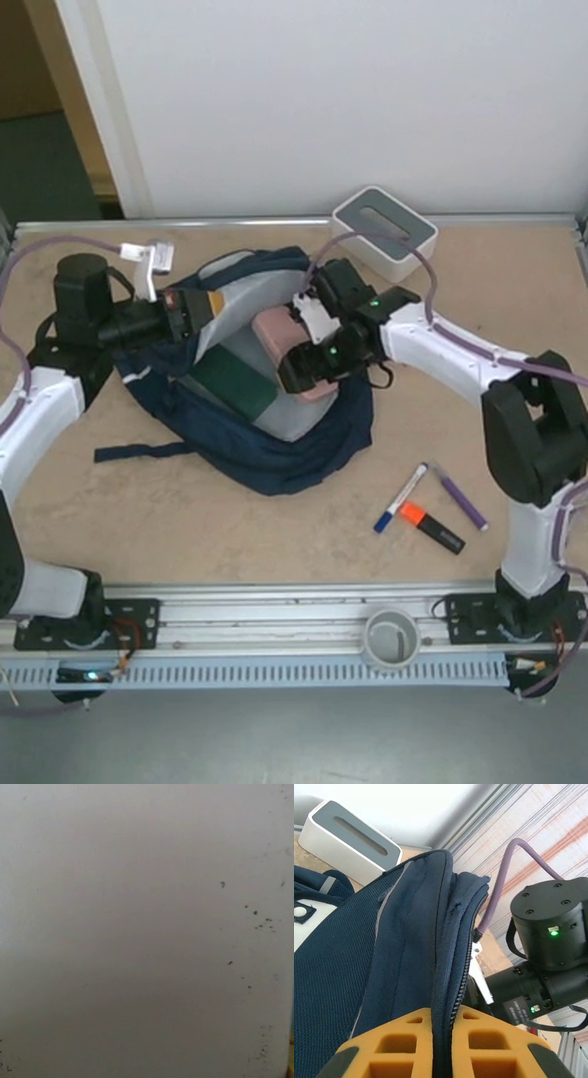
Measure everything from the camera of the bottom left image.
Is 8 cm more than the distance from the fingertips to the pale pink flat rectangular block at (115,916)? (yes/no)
Yes
